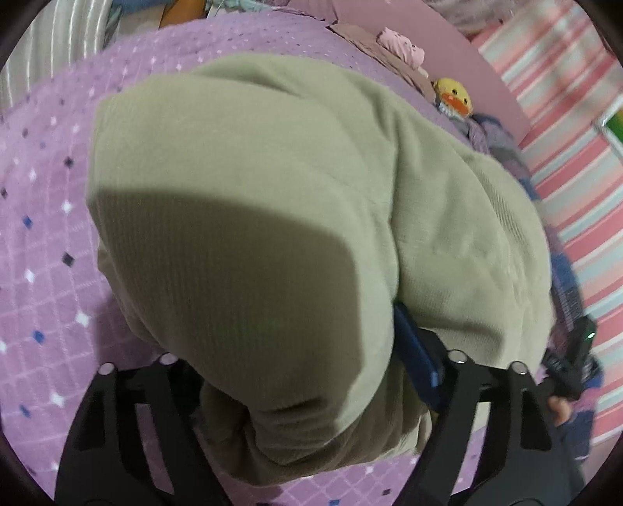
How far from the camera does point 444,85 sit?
3.479ft

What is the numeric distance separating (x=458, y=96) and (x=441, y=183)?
1558mm

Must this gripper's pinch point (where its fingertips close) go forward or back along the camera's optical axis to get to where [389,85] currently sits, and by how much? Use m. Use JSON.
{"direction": "forward", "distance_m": 0.527}

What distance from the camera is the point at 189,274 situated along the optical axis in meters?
0.05

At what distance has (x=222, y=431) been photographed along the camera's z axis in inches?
3.27

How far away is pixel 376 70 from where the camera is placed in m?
0.71

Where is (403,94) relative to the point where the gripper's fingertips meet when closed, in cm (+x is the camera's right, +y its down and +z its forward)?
(34.0, -59.9, 57.3)

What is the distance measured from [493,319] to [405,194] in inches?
2.96

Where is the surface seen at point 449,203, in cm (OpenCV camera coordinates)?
(6.9, -2.3, 10.5)

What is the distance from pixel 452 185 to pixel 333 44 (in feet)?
2.91

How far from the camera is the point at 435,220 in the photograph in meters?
0.10

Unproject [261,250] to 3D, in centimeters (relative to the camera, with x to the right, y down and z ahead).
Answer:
(-1.1, 0.0, 5.2)

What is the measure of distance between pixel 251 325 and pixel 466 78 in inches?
73.27

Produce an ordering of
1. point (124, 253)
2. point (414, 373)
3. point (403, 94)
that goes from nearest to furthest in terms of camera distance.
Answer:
point (124, 253) → point (414, 373) → point (403, 94)

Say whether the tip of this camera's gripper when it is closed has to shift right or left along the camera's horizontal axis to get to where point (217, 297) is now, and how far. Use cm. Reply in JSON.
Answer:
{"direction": "left", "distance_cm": 2.2}

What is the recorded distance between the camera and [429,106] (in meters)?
0.89

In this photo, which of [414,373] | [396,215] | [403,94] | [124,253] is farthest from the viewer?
[403,94]

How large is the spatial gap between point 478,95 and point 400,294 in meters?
1.87

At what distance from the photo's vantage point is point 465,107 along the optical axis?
109.2cm

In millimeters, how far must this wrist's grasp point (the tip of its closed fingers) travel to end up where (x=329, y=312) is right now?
76

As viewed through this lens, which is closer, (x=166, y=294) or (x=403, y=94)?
(x=166, y=294)

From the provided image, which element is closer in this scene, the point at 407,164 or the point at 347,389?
the point at 347,389

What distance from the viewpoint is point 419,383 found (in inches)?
2.64

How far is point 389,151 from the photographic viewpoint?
0.11 metres

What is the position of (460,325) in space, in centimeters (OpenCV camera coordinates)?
(6.9, 3.6, 9.2)

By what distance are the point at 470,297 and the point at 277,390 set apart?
0.09 metres

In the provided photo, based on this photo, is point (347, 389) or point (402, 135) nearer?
point (347, 389)
